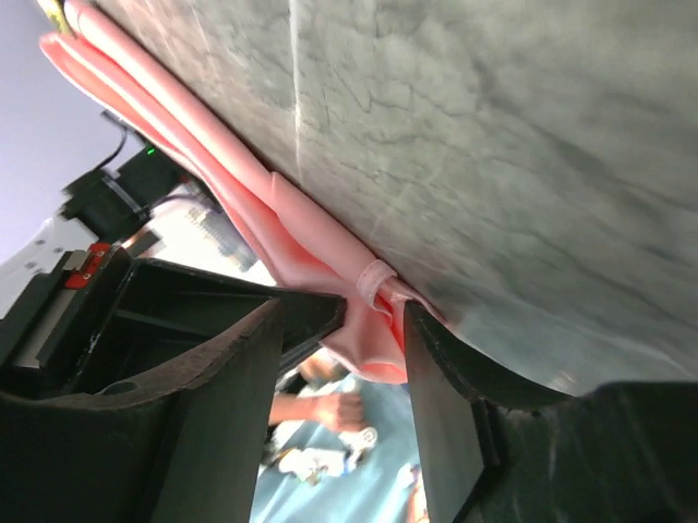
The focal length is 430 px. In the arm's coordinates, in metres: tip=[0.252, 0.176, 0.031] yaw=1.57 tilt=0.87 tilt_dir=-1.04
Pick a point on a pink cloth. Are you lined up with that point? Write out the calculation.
Pink cloth: at (309, 253)
Going straight down, the gripper lands at: (366, 289)
Offset right in the picture ≈ -0.028 m
Offset up in the picture ≈ -0.013 m, ignoring height (the point only appears above the landing spot because of the viewpoint)
Picture right, in the arm's axes = (cos(yaw), sin(yaw)) = (cos(1.57), sin(1.57)) = (0.001, 1.000)
Picture up, in the arm's axes = (-sin(yaw), cos(yaw)) = (-1.000, 0.001)
Move = offset right × picture right + offset up × picture up = -0.028 × (0.001, 1.000) + (-0.013) × (-1.000, 0.001) = (0.013, -0.028) m
Target = tip + move = (0.252, 0.176) + (0.013, -0.028) = (0.265, 0.148) m
Length of the move = √(0.013² + (-0.028)²) = 0.031 m
Lined up (within 0.02 m)? 0.031 ≥ 0.02, so no
